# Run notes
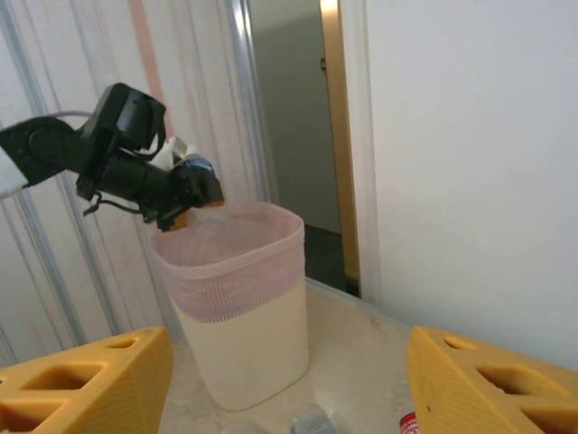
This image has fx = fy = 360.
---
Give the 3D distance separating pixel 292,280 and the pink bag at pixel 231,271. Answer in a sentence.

From pixel 292,280 to the pink bag at pixel 231,271 it is 0.120 metres.

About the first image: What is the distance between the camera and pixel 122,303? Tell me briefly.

The z-distance from the camera to pixel 122,303 is 0.805 metres.

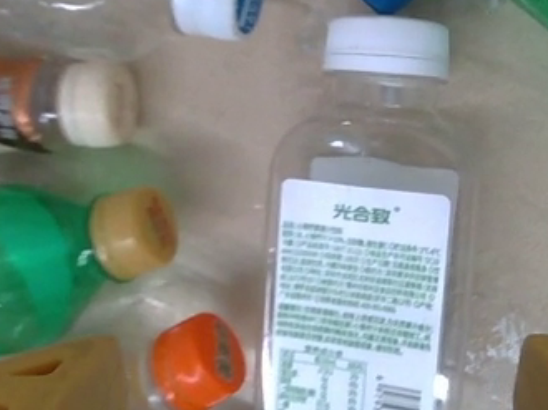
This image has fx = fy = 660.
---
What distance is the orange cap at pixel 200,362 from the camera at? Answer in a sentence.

The distance from the camera to the orange cap at pixel 200,362 comes out to 0.221 metres.

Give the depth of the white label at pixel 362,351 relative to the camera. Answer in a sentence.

In camera coordinates, the white label at pixel 362,351 has a depth of 0.206 metres.

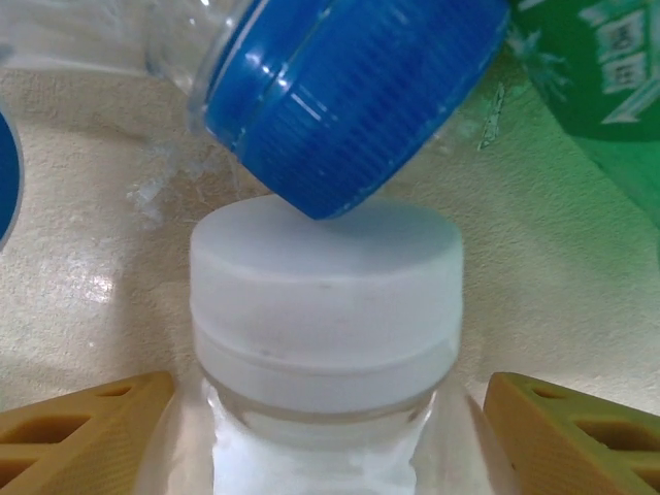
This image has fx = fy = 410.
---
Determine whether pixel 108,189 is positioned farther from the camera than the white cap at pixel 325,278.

yes

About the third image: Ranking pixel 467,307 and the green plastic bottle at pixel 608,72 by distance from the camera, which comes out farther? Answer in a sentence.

Of the pair pixel 467,307 and the green plastic bottle at pixel 608,72, the one farther out is pixel 467,307.

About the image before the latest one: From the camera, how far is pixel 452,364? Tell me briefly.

The range from the camera to pixel 452,364 is 0.214 metres.

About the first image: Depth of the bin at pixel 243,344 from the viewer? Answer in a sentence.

The bin at pixel 243,344 is at a depth of 0.577 metres.

